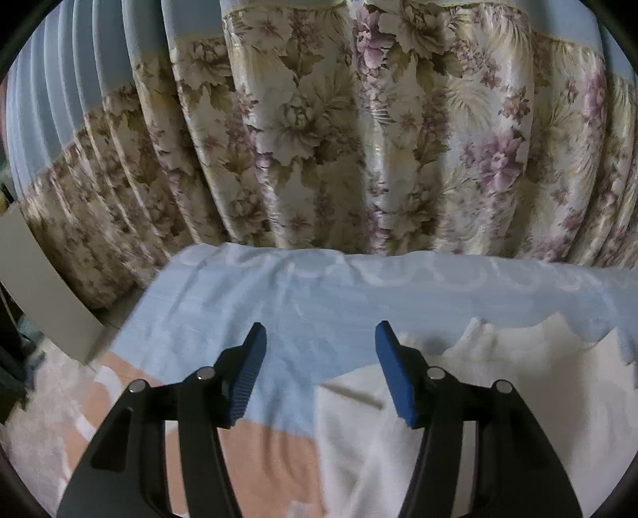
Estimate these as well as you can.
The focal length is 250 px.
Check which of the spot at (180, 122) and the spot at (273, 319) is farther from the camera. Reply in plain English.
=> Of the spot at (180, 122) and the spot at (273, 319), the camera is farther from the spot at (180, 122).
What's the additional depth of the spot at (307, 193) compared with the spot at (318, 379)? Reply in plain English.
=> Subtracting the depth of the spot at (318, 379) from that of the spot at (307, 193) gives 27.4 centimetres.
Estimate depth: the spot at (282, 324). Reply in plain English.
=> From the viewpoint of this photo, the spot at (282, 324) is 26.6 centimetres away.
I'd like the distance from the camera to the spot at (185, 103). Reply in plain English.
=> The spot at (185, 103) sits 36.4 centimetres from the camera.
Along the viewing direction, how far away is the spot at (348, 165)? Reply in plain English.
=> The z-distance from the camera to the spot at (348, 165) is 50.7 centimetres.
